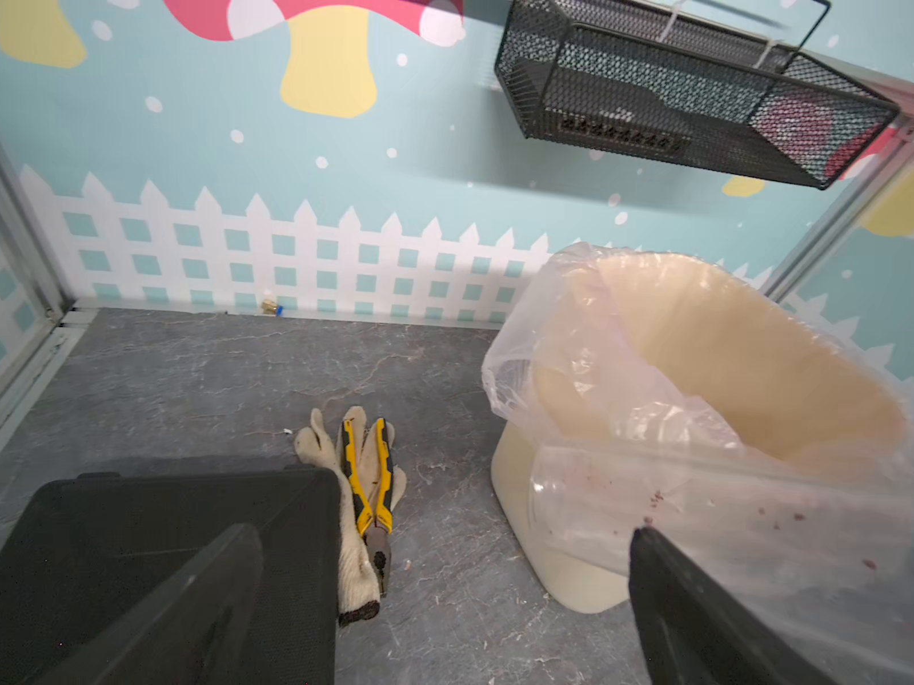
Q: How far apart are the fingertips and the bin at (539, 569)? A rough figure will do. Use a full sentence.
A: Measured from the fingertips, the bin at (539, 569) is 0.35 meters away.
